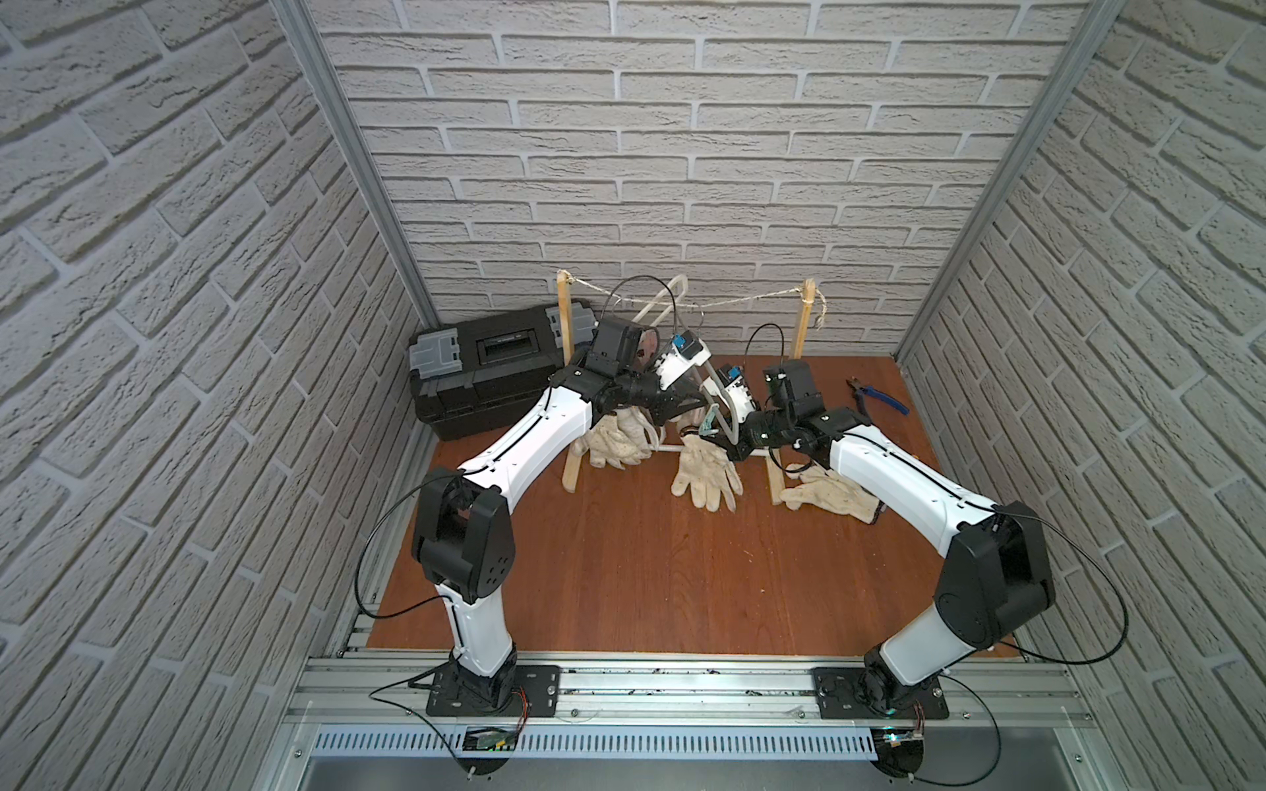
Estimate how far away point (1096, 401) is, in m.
0.720
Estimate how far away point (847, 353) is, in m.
1.261
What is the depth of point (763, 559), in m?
0.899
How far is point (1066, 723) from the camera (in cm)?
73.7
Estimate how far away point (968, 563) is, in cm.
44.5
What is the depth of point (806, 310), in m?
0.707
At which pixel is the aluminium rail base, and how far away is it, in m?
(694, 721), 0.748 m
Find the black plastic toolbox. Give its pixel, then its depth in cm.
(479, 380), 95.0 cm
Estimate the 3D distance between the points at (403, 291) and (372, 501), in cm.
45.7
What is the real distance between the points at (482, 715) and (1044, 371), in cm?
107.6
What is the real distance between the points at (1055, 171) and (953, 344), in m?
0.372
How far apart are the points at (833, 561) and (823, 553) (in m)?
0.022
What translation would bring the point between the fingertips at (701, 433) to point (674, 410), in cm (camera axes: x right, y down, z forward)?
-5.1, -4.2, -8.5
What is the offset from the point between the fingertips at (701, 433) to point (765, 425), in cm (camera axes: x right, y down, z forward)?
8.6, -2.0, -11.2
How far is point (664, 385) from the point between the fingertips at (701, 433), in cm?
15.2
